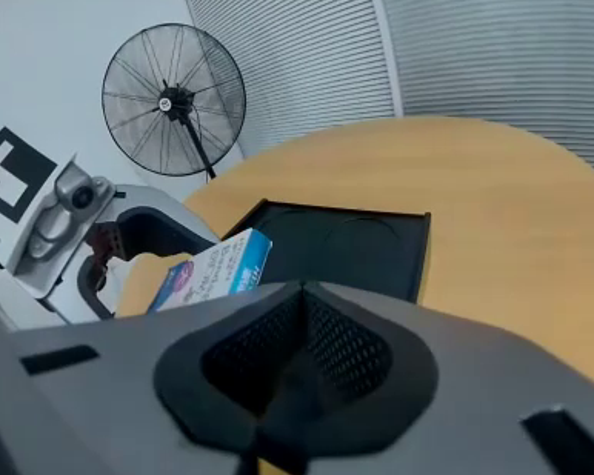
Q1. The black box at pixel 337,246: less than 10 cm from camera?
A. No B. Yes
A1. A

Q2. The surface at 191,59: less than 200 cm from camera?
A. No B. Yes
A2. B

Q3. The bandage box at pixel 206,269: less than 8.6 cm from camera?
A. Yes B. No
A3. B

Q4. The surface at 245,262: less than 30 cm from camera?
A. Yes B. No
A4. A

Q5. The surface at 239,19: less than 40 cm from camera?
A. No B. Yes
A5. A

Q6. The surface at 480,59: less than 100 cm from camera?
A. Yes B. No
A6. A

